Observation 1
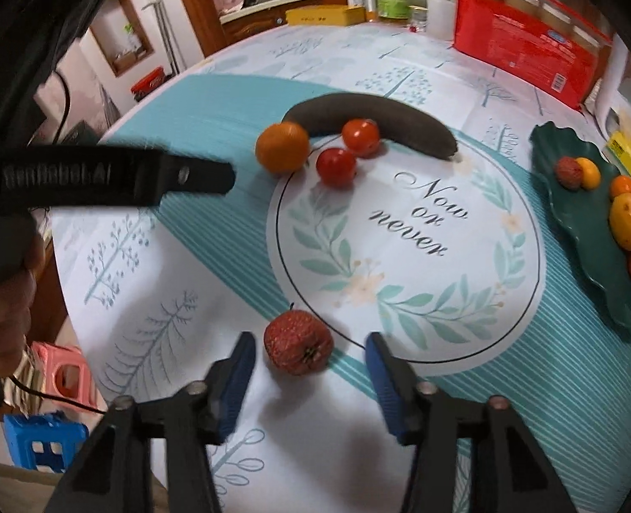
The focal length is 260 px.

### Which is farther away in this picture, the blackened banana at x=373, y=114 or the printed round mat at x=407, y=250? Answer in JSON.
{"answer": "blackened banana"}

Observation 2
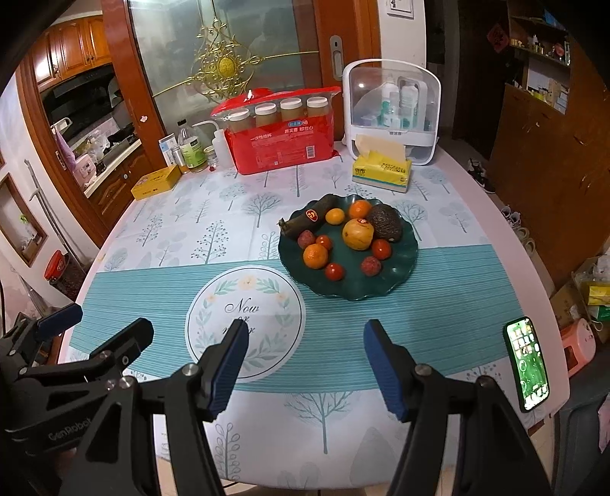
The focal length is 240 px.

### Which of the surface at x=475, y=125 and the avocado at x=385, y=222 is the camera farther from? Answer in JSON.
{"answer": "surface at x=475, y=125"}

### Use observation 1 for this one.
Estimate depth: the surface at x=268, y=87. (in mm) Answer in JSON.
{"answer_mm": 267}

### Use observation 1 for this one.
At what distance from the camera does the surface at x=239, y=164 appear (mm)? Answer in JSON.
{"answer_mm": 200}

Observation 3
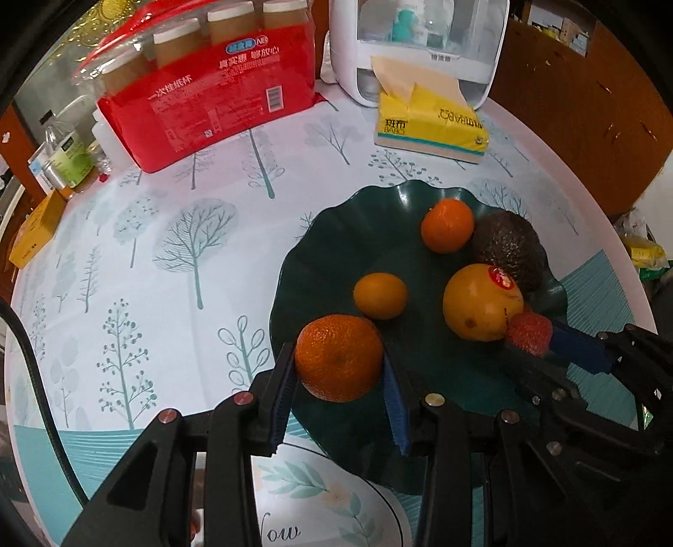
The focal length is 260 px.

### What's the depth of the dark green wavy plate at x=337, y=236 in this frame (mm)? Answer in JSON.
{"answer_mm": 193}

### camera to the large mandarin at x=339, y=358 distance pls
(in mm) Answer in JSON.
{"answer_mm": 97}

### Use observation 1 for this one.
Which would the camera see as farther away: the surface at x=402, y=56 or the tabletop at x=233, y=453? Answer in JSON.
{"answer": "surface at x=402, y=56"}

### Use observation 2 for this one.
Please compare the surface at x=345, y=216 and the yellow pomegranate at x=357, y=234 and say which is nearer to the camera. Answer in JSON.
{"answer": "yellow pomegranate at x=357, y=234"}

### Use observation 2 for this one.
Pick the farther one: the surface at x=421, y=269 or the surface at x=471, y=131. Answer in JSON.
{"answer": "surface at x=471, y=131"}

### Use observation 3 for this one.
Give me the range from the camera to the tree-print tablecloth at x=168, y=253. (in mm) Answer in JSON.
{"answer_mm": 214}

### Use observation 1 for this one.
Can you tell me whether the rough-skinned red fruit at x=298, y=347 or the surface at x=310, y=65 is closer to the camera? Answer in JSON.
{"answer": "rough-skinned red fruit at x=298, y=347"}

